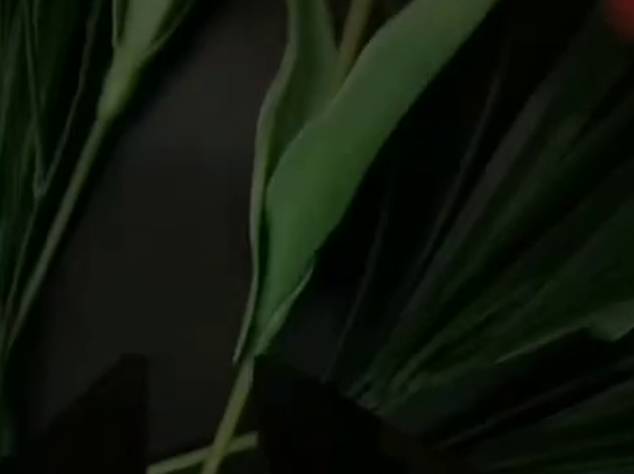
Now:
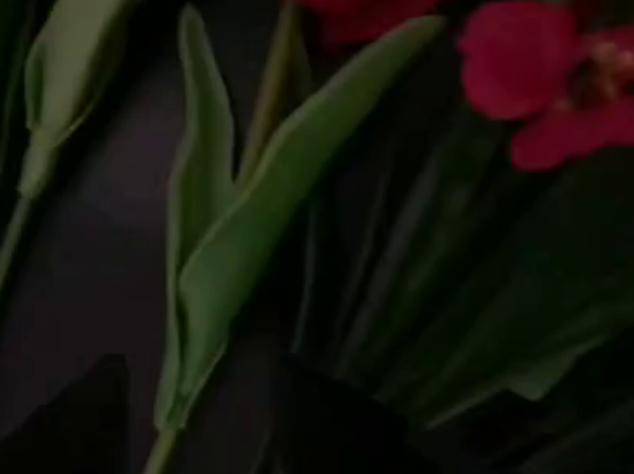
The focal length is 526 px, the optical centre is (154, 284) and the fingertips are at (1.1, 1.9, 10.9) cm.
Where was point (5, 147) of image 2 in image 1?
[86, 66]
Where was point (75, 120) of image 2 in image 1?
[157, 40]
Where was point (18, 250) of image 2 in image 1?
[92, 171]
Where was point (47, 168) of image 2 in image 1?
[126, 90]
